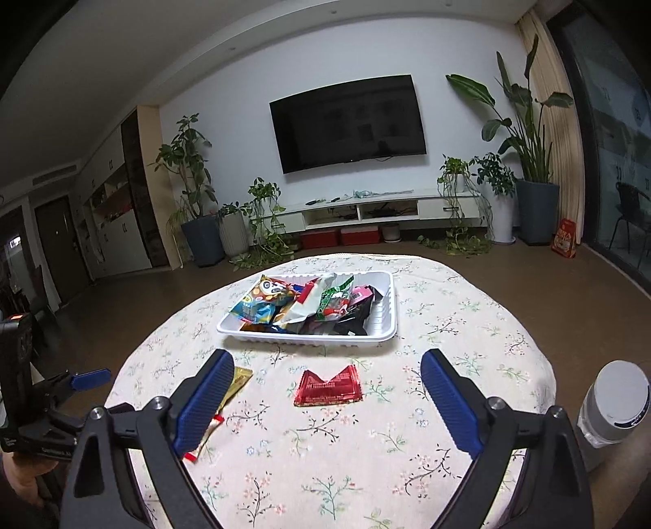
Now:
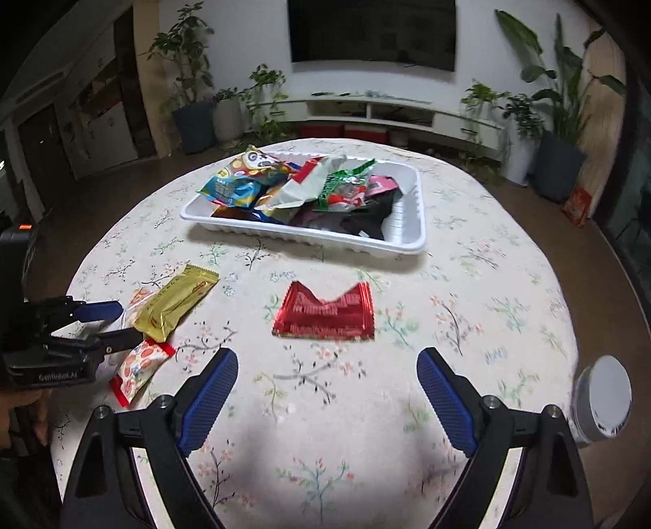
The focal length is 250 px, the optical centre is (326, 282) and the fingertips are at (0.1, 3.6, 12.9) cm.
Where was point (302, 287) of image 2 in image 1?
[311, 373]
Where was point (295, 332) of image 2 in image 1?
[309, 402]
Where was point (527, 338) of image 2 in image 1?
[485, 377]
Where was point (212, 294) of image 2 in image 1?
[249, 384]
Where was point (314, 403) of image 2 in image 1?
[325, 443]
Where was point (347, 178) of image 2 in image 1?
[336, 294]
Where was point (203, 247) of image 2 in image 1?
[237, 353]
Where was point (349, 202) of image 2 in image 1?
[338, 313]
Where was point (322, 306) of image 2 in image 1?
[324, 382]
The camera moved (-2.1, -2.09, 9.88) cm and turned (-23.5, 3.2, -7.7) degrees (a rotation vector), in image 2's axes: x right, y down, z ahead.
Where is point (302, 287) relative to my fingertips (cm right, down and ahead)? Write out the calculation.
Same point in image 1: (311, 373)
Lens distortion: too large to triangulate
Estimated depth ≈ 19.0 cm
Right of the camera = (x − centre x) × depth / focal length = (302 − 326) × 19.0 / 250 = -1.8 cm
Down from the camera = (y − centre y) × depth / focal length = (287 − 282) × 19.0 / 250 = 0.4 cm
From the fingertips = (right, down, depth) − fingertips = (-1.8, 0.4, 19.0) − (0.1, 3.6, 12.9) = (-1.9, -3.2, 6.1) cm
Would closing now pinch that exact spot? no
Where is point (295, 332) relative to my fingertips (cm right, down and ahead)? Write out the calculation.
Same point in image 1: (309, 402)
Lens distortion: too large to triangulate
Estimated depth ≈ 17.9 cm
Right of the camera = (x − centre x) × depth / focal length = (295 − 326) × 17.9 / 250 = -2.2 cm
Down from the camera = (y − centre y) × depth / focal length = (332 − 282) × 17.9 / 250 = 3.6 cm
From the fingertips = (right, down, depth) − fingertips = (-2.2, 3.6, 17.9) − (0.1, 3.6, 12.9) = (-2.3, 0.0, 5.0) cm
Would closing now pinch that exact spot? no
